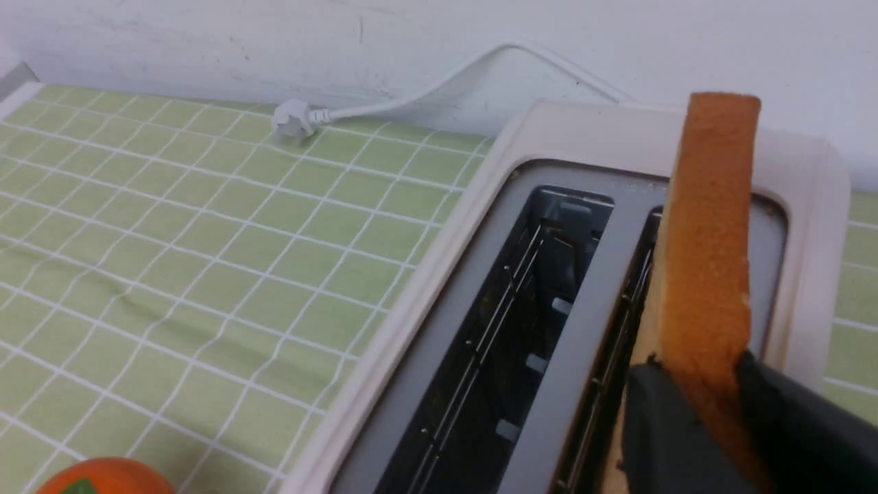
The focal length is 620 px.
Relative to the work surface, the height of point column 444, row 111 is 0.019 m.
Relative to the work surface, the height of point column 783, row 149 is 0.174 m.
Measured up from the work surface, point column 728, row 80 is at 0.071 m.
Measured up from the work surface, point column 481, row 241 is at 0.158 m.
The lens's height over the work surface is 0.322 m.
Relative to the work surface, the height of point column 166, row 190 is 0.000 m.
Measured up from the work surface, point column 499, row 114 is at 0.022 m.
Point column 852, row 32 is 0.109 m above the work surface.
